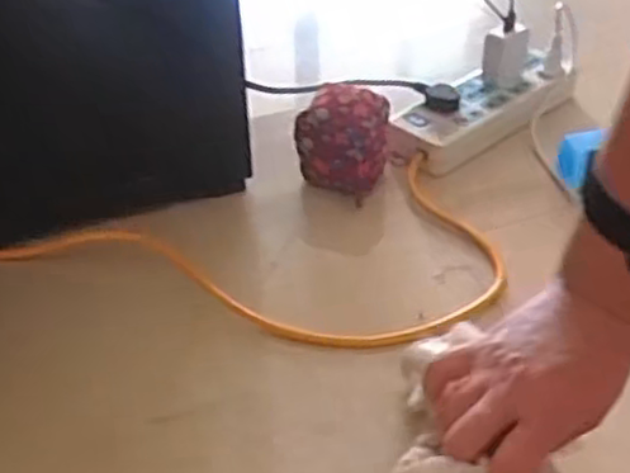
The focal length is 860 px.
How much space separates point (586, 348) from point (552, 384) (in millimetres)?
28

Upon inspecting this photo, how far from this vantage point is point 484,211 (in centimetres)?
79.5

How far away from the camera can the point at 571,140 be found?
799mm

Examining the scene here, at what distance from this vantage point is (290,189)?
82.5cm

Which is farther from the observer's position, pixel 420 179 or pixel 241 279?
pixel 420 179

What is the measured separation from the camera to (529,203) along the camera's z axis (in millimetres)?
815

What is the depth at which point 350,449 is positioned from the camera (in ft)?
1.96

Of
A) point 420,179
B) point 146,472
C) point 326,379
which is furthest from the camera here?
point 420,179

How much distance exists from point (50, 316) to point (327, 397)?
24.7 cm

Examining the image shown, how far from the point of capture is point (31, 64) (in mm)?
846

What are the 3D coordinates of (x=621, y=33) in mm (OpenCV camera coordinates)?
(628, -415, 1813)

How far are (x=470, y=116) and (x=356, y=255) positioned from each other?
19.3 cm

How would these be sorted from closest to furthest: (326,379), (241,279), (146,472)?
(146,472) < (326,379) < (241,279)

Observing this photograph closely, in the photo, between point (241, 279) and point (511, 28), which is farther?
point (511, 28)

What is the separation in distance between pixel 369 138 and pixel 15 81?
36.5cm

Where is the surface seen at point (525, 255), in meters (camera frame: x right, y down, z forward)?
(0.175, 0.016, 0.724)

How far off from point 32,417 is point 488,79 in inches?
21.54

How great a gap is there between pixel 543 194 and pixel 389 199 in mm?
145

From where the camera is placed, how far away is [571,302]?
0.47 metres

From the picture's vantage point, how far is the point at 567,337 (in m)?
0.46

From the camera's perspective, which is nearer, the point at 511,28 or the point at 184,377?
the point at 184,377

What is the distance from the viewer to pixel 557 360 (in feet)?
1.49

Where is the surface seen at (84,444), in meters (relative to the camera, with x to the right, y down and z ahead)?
(-0.169, 0.152, 0.617)
